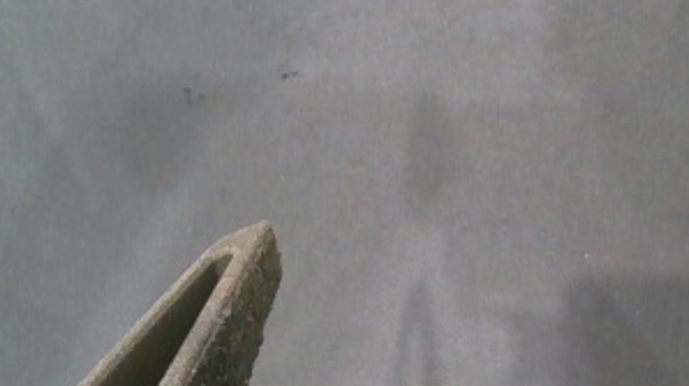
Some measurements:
Input: Which one's nearer, pixel (116, 12) or pixel (576, 283)?
Output: pixel (576, 283)
Input: please estimate depth for pixel (620, 320)
Output: 21.0 cm
Input: i need the depth for pixel (382, 158)
Output: 23.8 cm
Input: Distance of pixel (669, 63) from the lens?
Output: 21.4 cm
Input: Pixel (438, 366) is how far from the camera?
Output: 22.6 cm
Input: Find the distance between pixel (521, 52) and the camera.
Output: 22.8 cm
Input: If you stretched a string from pixel (576, 283) straight to pixel (116, 12), how long would it be?
Output: 17.3 cm
